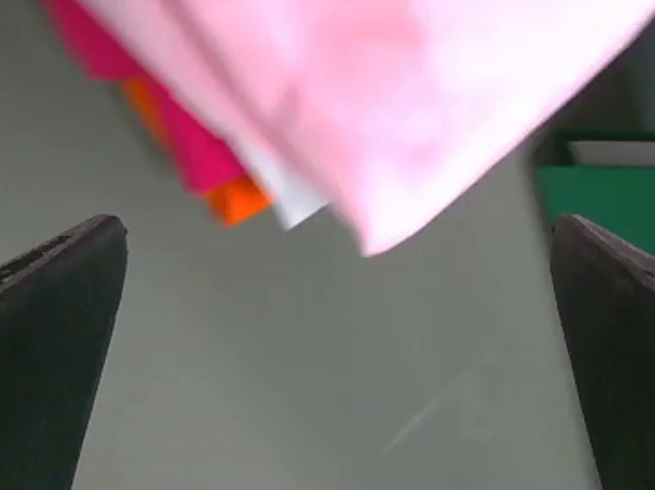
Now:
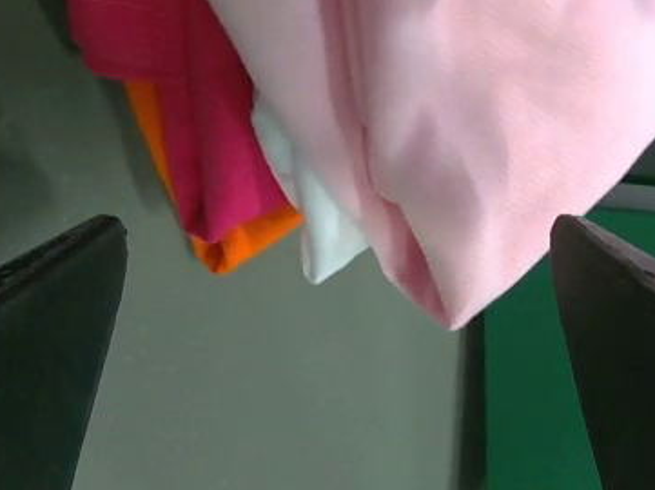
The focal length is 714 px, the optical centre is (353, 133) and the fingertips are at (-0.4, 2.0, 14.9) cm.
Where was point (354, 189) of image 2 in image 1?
[269, 148]
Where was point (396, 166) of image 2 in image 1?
[272, 125]
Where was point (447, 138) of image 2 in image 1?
[314, 101]
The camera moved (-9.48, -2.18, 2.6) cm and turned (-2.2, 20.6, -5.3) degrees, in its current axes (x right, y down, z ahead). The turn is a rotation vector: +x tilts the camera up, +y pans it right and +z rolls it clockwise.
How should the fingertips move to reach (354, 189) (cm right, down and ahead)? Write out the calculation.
In image 1: (269, 148)
Lens distortion: small
Corrected for the turn = (269, 148) rotated by (2.2, -20.6, 5.3) degrees = (-15, 99)
Shift in x = -15 − 354 = -369 px
Pixels from centre = -15 − 353 = -368 px
Depth = (focal length × move right − pixels from centre × move ahead) ÷ shift = (714 × (-9.48) − (-368) × 2.6) ÷ (-369) = (-6768.72 − (-956.8)) ÷ (-369) = -5811.92 ÷ (-369) = 15.8 cm
Right of the camera = (x − centre x) × depth ÷ focal length = (354 − 353) × 15.8 ÷ 714 = 0.0 cm
Down from the camera = (y − centre y) × depth ÷ focal length = (189 − 133) × 15.8 ÷ 714 = 1.2 cm
Offset = (right, down, depth) − fingertips = (0.0, 1.2, 15.8) − (-0.4, 2.0, 14.9) = (0.4, -0.8, 0.9) cm
Between the fingers? maybe
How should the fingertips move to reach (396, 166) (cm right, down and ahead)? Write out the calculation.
In image 1: (272, 125)
Lens distortion: small
Corrected for the turn = (272, 125) rotated by (2.2, -20.6, 5.3) degrees = (-9, 74)
Shift in x = -9 − 396 = -405 px
Pixels from centre = -9 − 353 = -362 px
Depth = (focal length × move right − pixels from centre × move ahead) ÷ shift = (714 × (-9.48) − (-362) × 2.6) ÷ (-405) = (-6768.72 − (-941.2)) ÷ (-405) = -5827.52 ÷ (-405) = 14.4 cm
Right of the camera = (x − centre x) × depth ÷ focal length = (396 − 353) × 14.4 ÷ 714 = 0.9 cm
Down from the camera = (y − centre y) × depth ÷ focal length = (166 − 133) × 14.4 ÷ 714 = 0.7 cm
Offset = (right, down, depth) − fingertips = (0.9, 0.7, 14.4) − (-0.4, 2.0, 14.9) = (1.3, -1.3, -0.5) cm
Between the fingers? maybe
